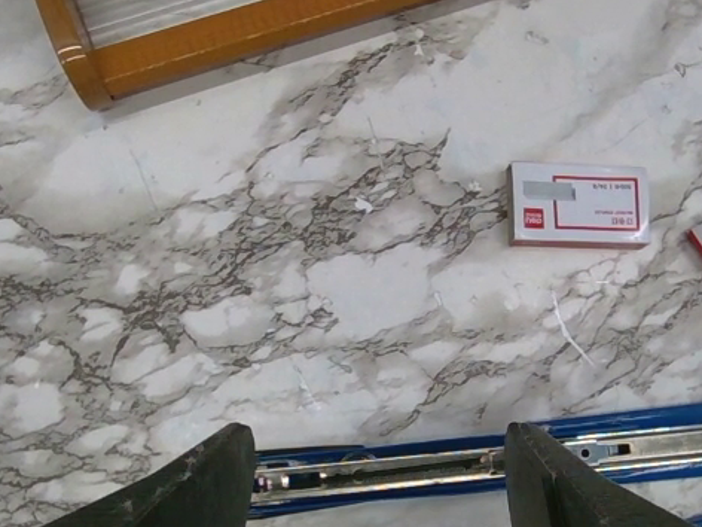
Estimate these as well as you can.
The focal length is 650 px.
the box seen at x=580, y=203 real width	4.0 centimeters.
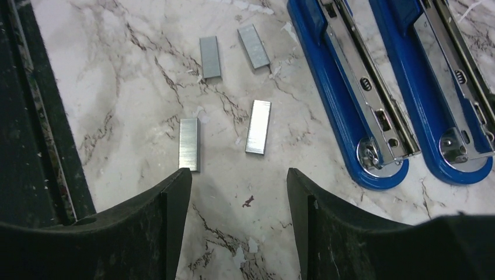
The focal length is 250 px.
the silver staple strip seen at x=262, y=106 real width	1.2 centimeters.
